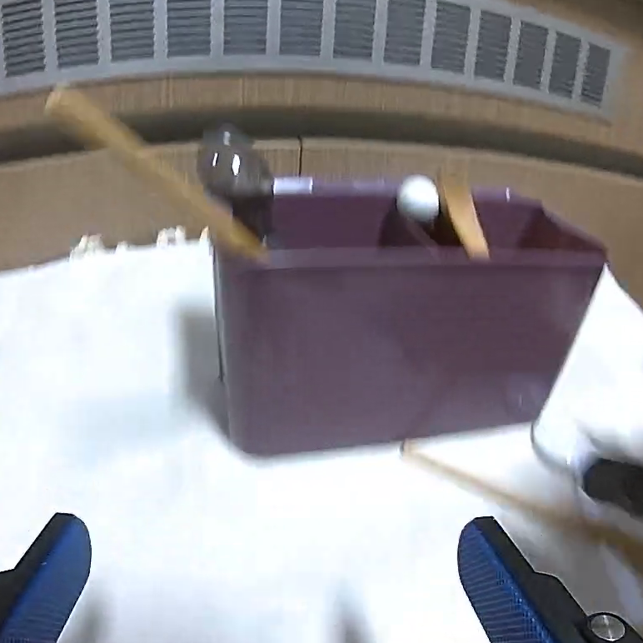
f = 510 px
**Tell me how wide the purple bin is.
1) 2 inches 2) 4 inches**
2

**Distance between the purple bin at <364, 332> and the wooden stick at <72, 110> please
1) 1 inch 2) 11 inches 3) 5 inches 4) 3 inches**
3

